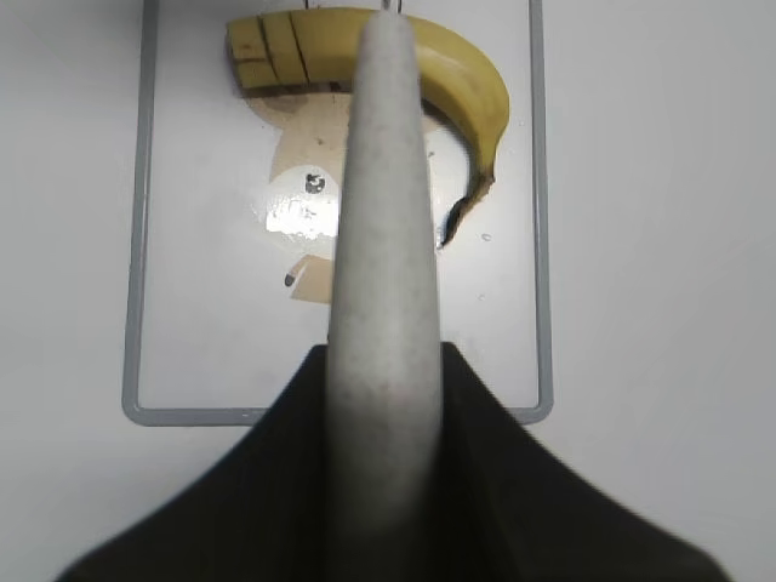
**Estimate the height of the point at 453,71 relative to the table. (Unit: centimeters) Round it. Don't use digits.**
Three centimetres

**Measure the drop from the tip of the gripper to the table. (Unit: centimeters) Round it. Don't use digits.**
Twenty-one centimetres

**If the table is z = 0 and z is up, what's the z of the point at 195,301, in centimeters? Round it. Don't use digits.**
Zero centimetres

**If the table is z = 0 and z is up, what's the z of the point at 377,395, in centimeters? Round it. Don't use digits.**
Twenty-four centimetres

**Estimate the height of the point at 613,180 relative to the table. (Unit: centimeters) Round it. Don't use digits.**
Zero centimetres

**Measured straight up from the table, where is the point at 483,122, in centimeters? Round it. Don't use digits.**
Two centimetres

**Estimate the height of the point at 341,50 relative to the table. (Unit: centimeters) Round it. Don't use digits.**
Three centimetres

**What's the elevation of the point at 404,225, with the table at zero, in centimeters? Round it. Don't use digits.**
Twenty-three centimetres

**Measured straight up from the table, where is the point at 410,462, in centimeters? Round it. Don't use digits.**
Twenty-four centimetres

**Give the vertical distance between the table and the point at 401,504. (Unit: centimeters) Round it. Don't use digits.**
Twenty-four centimetres

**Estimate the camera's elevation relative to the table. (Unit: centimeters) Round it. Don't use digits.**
Thirty-three centimetres

